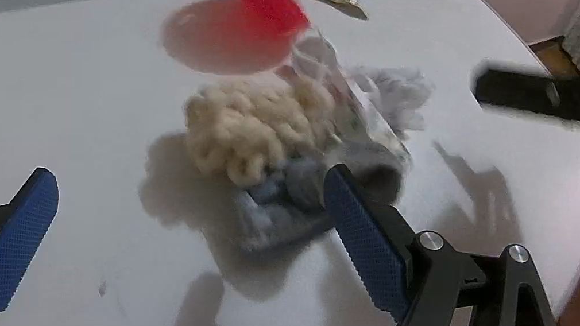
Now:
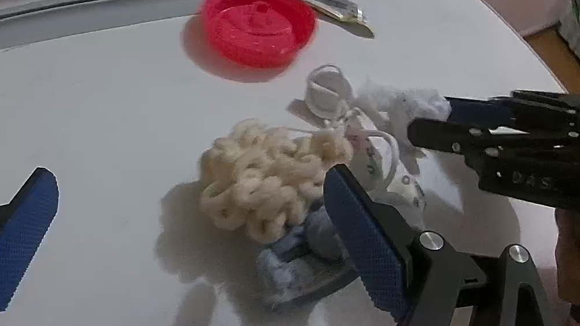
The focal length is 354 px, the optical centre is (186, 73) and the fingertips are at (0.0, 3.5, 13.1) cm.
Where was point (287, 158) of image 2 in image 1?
[267, 102]
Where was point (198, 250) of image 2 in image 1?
[180, 194]
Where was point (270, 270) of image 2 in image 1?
[249, 212]
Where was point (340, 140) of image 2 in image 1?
[319, 88]
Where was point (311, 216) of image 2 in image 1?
[292, 164]
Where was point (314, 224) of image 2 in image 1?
[294, 171]
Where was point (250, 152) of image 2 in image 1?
[232, 96]
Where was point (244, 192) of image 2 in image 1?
[224, 129]
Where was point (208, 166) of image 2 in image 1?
[193, 111]
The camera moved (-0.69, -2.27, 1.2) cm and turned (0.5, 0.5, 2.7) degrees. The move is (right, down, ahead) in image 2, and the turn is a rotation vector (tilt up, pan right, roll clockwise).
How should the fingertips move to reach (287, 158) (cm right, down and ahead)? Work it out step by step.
Same point in image 1: (267, 102)
Lens distortion: small
Without the rotation = (267, 102) rotated by (-0.5, -0.5, -2.7) degrees = (265, 101)
Parallax in y = 101 − 158 = -57 px
Pixels from centre = 101 − 73 = 28 px
Depth = (focal length × move down − pixels from centre × move ahead) ÷ parallax = (354 × (-2.27) − 28 × 1.2) ÷ (-57) = (-803.58 − 33.6) ÷ (-57) = -837.18 ÷ (-57) = 14.7 cm
Right of the camera ≈ 4.4 cm
Down from the camera ≈ 3.7 cm
From the fingertips = (right, down, depth) − fingertips = (4.4, 3.7, 14.7) − (0.0, 3.5, 13.1) = (4.4, 0.2, 1.6) cm
Between the fingers? maybe
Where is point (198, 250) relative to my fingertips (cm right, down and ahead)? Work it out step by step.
Same point in image 1: (180, 194)
Lens distortion: too large to triangulate
Depth by eye ≈ 15.5 cm
Right of the camera ≈ 0.6 cm
Down from the camera ≈ 8.5 cm
From the fingertips = (right, down, depth) − fingertips = (0.6, 8.5, 15.5) − (0.0, 3.5, 13.1) = (0.6, 5.0, 2.4) cm
Between the fingers? no
